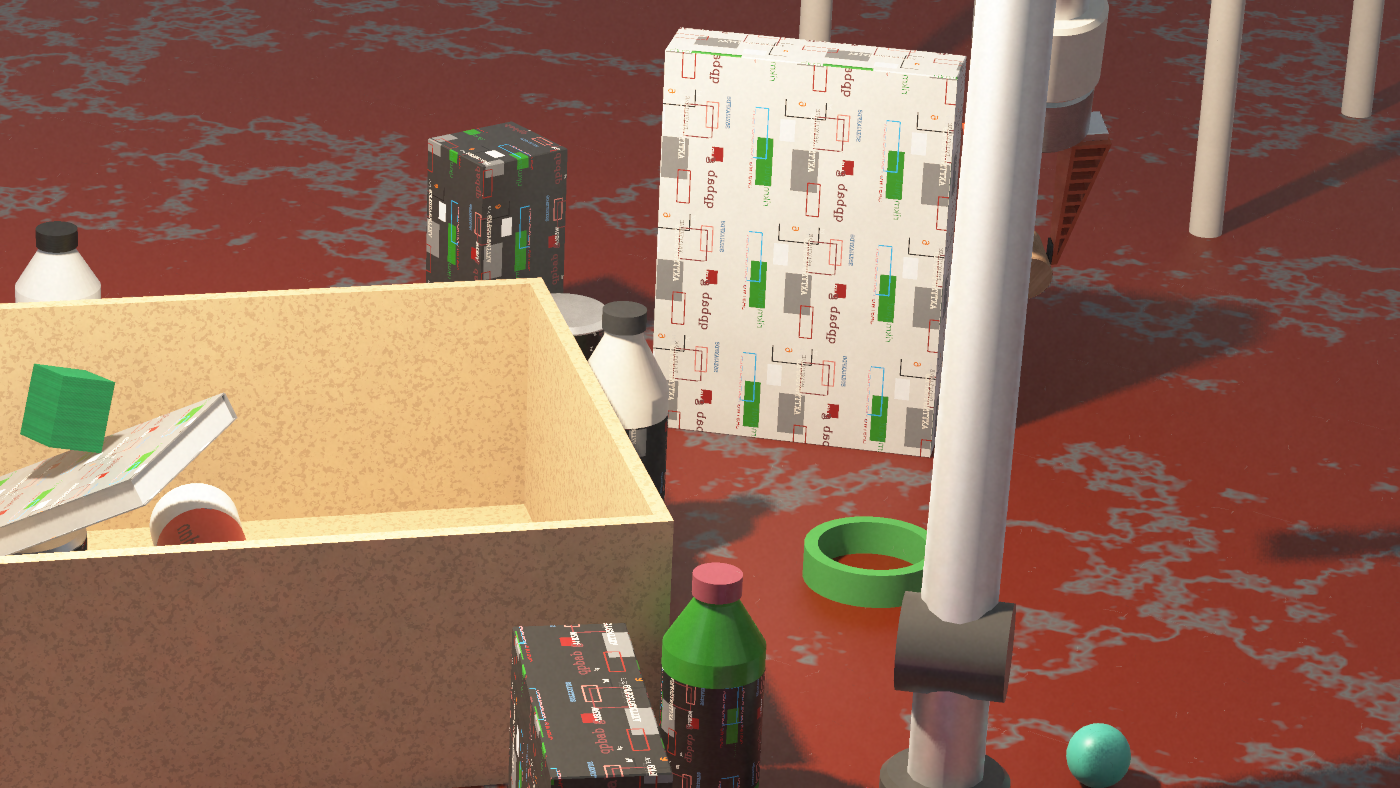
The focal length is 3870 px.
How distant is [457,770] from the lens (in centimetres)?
234.5

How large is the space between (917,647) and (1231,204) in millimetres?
1192

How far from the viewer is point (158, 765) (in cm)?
229.6

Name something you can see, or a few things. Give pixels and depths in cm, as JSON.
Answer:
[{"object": "box", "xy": [806, 238], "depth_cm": 278.6}, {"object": "bottle", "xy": [713, 686], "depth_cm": 228.8}]

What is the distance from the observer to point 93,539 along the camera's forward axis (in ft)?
8.664

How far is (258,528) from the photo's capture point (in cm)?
266.8

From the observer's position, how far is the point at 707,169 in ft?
9.120

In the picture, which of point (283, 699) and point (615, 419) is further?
point (615, 419)

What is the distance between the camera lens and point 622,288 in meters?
3.118

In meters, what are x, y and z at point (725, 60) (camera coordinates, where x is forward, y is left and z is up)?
(2.746, -0.018, 0.237)

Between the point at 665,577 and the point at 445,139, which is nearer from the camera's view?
the point at 665,577

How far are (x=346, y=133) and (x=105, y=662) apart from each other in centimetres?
123.6

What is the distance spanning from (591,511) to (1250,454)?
604 millimetres

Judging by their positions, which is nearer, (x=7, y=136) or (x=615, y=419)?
(x=615, y=419)

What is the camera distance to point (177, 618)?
2.261m

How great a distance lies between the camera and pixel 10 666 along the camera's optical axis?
2.248 metres

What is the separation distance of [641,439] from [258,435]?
0.888 ft

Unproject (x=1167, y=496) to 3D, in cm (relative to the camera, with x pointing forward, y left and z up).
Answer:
(278.9, -33.7, -7.4)
